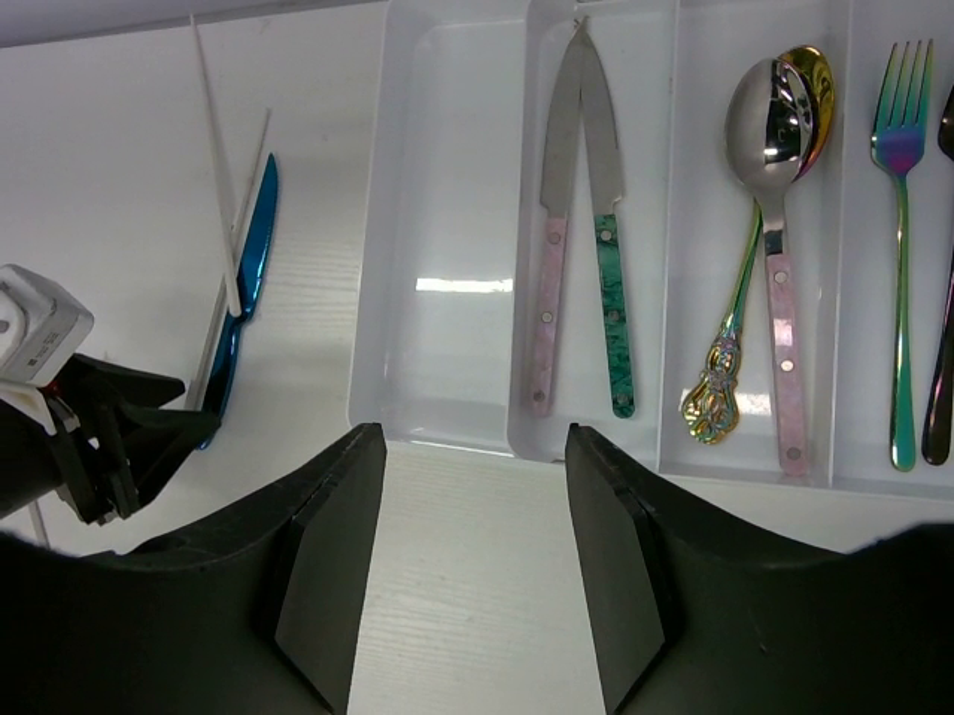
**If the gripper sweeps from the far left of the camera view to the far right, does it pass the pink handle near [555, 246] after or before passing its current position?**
after

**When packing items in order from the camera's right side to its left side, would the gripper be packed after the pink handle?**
yes

